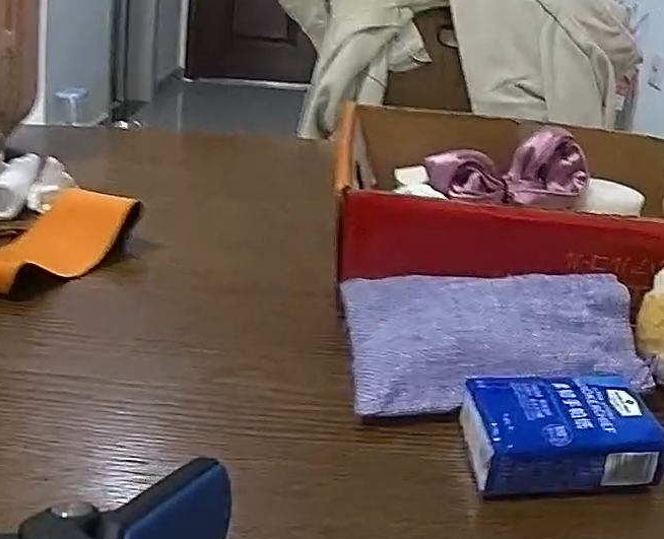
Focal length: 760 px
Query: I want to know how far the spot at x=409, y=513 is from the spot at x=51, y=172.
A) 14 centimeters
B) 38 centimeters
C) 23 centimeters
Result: B
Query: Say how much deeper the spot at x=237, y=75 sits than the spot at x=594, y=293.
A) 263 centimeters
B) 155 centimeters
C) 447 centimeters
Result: C
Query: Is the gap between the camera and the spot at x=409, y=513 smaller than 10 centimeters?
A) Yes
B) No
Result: B
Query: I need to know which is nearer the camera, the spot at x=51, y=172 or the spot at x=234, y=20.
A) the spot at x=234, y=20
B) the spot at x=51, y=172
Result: B
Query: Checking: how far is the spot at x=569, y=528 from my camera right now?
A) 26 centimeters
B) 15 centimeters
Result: A
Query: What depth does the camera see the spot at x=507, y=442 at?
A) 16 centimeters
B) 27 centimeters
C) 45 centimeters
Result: B
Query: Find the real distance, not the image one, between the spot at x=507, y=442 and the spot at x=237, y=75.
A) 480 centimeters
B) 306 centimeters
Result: A
